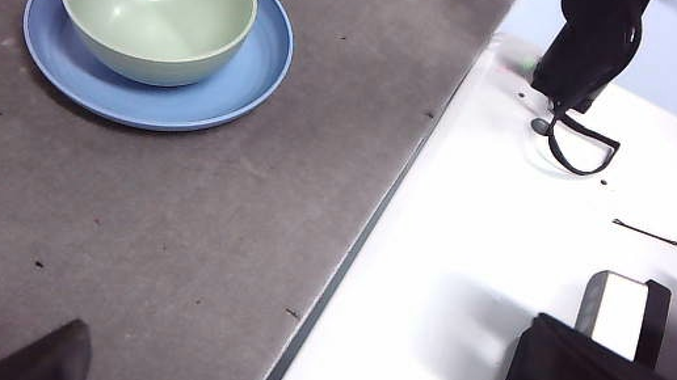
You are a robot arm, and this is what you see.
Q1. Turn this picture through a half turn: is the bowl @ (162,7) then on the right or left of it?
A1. right

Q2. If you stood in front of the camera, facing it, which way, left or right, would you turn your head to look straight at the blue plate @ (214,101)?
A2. right

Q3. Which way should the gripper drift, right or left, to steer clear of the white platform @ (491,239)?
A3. left

